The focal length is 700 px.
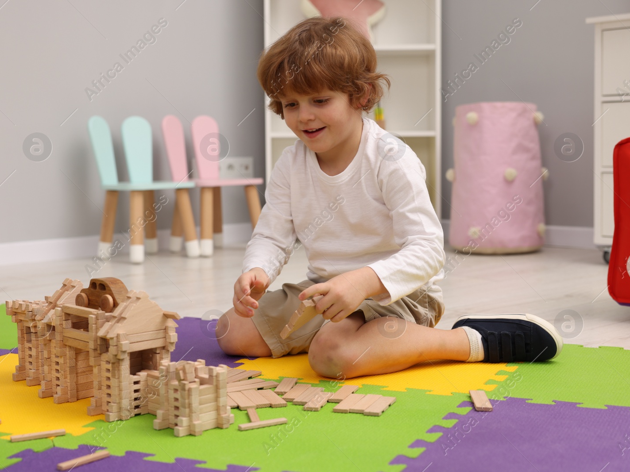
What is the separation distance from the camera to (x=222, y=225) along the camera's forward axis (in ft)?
8.77

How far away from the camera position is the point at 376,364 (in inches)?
37.6

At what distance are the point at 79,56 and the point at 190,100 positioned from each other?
1.58 ft

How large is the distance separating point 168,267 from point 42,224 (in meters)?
0.50

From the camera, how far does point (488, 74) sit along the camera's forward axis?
2.70 m

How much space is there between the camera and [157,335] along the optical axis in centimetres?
79

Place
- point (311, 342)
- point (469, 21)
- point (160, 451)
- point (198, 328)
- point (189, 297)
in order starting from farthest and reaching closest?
1. point (469, 21)
2. point (189, 297)
3. point (198, 328)
4. point (311, 342)
5. point (160, 451)

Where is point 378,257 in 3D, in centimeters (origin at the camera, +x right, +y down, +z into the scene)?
(9, 3, 105)

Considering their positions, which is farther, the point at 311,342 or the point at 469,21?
the point at 469,21

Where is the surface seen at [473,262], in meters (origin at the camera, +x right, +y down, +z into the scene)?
(0.49, 0.08, 2.16)

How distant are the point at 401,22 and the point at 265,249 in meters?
1.95

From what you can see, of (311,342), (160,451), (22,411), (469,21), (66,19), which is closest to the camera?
(160,451)

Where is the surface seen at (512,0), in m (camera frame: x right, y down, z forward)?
(0.73, -0.87, 2.59)

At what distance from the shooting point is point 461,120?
246 cm

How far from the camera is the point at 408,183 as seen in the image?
98 centimetres

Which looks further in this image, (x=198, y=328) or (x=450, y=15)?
(x=450, y=15)

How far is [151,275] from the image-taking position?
1.92 metres

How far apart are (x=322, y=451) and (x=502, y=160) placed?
1858 millimetres

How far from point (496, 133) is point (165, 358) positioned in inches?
71.4

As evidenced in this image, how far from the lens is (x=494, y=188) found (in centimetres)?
238

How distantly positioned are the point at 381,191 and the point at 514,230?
1437 mm

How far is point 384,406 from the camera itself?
31.7 inches

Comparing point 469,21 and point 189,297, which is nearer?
point 189,297
